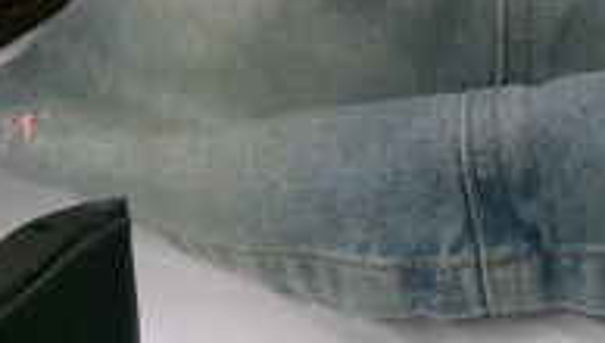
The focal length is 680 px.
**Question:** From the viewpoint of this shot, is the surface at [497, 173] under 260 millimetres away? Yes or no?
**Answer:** Yes.

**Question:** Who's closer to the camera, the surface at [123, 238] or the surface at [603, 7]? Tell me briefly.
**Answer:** Looks like the surface at [123, 238].

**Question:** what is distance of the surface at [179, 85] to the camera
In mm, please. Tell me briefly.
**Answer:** Around 241 millimetres.

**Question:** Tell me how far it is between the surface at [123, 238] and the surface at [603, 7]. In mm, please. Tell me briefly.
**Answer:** Around 148 millimetres.

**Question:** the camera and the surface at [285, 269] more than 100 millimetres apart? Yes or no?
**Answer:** Yes.

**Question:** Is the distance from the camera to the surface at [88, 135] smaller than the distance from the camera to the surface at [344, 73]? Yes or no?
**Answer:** No.

